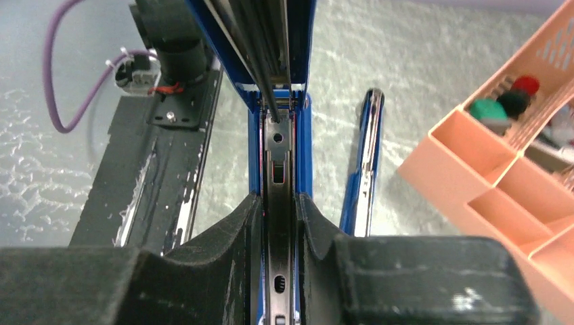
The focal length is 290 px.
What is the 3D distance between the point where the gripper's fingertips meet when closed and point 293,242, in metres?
0.02

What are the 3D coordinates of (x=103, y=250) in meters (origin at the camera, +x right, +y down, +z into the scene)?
(-0.022, 0.010, 0.033)

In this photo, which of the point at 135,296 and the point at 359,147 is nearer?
the point at 135,296

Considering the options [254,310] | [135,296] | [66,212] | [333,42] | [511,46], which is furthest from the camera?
[511,46]

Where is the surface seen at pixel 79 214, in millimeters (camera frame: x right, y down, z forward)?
(-237, 60, 324)

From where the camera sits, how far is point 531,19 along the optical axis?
0.61 m

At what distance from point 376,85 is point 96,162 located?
1.351ft

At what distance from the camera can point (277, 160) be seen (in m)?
0.14

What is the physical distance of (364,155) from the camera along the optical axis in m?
0.37

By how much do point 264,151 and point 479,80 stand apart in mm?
516

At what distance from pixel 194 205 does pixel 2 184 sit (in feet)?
0.72

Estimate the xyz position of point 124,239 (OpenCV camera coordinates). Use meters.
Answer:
(-0.181, 0.085, 0.316)

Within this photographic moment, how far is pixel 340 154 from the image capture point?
0.40 meters

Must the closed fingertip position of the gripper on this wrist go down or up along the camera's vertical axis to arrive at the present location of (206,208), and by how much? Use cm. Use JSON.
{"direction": "down", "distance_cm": 3.8}

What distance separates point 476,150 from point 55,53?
0.60 metres

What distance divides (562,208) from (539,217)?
2.8cm

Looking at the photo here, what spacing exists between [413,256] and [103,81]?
1.623ft

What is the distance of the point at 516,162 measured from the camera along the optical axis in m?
0.32

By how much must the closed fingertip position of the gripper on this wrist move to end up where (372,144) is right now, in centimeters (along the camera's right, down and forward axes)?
(11.0, -4.0, 23.1)

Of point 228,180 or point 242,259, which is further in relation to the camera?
point 228,180

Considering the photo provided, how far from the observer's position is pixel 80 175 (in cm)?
34.7

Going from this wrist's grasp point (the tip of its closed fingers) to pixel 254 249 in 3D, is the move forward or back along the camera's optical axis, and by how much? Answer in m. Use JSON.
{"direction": "back", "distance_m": 0.045}

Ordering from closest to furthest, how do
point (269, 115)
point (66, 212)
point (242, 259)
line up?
point (242, 259)
point (269, 115)
point (66, 212)

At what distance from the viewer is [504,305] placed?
1.15 inches

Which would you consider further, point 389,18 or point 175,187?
point 389,18

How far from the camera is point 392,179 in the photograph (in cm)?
38.9

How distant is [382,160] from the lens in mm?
402
